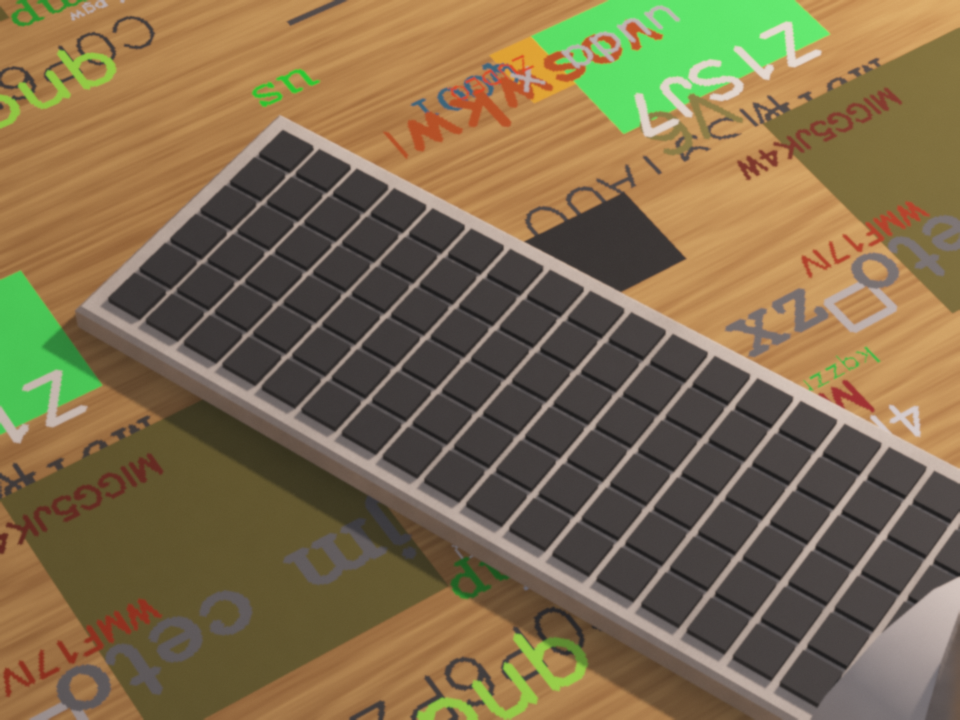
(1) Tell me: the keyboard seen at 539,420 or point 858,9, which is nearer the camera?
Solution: The keyboard seen at 539,420.
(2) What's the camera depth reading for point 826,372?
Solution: 99 centimeters.
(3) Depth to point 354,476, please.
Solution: 94 centimeters.
